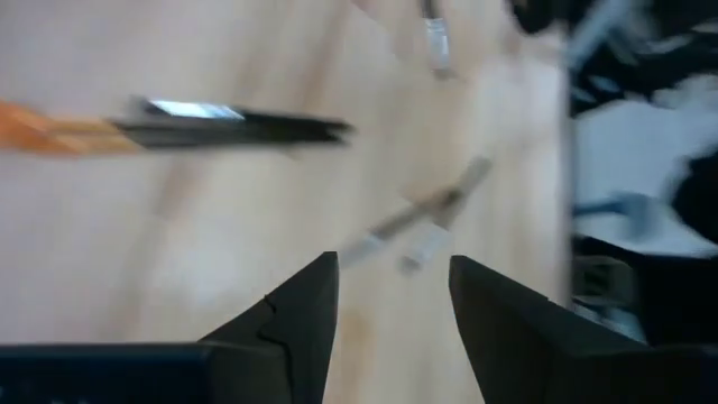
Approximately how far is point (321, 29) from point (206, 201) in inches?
6.25

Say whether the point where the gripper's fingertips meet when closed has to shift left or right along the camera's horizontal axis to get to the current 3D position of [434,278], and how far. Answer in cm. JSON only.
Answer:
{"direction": "right", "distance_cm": 4.7}

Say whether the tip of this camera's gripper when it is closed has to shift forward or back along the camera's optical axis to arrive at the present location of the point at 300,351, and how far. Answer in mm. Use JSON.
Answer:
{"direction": "back", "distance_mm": 44}

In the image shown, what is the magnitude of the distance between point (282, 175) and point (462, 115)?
0.203m

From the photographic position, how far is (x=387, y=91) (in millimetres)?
299

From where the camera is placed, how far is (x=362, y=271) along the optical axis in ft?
0.818

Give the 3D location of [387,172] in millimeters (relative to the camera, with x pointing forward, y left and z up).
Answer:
(281, -19, 26)

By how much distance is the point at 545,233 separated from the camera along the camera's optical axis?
39.1 centimetres

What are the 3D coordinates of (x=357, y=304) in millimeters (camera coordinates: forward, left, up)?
(241, 3, -66)

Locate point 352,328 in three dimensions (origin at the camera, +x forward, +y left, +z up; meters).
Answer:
(0.236, 0.006, -0.080)

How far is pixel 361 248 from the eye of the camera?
252 millimetres

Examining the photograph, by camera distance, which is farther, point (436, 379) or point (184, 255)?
point (436, 379)

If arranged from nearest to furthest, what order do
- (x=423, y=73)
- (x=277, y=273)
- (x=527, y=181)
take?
(x=277, y=273) → (x=423, y=73) → (x=527, y=181)

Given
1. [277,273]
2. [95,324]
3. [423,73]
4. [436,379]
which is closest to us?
[95,324]

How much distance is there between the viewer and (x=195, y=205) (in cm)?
19.7

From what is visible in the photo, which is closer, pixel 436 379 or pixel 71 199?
pixel 71 199

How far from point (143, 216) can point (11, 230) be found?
0.048m

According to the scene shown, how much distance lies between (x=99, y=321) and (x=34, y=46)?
133mm

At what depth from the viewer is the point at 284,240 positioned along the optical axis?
222 millimetres

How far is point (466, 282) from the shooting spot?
0.092 meters

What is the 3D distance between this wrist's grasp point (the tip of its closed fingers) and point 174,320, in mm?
131

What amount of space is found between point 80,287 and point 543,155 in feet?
1.437

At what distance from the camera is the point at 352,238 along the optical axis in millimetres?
250

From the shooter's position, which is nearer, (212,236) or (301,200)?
(212,236)

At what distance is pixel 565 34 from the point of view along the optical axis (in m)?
0.522

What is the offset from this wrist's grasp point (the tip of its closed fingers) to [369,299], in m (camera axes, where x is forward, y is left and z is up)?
(0.138, 0.005, -0.045)

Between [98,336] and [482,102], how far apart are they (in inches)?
14.26
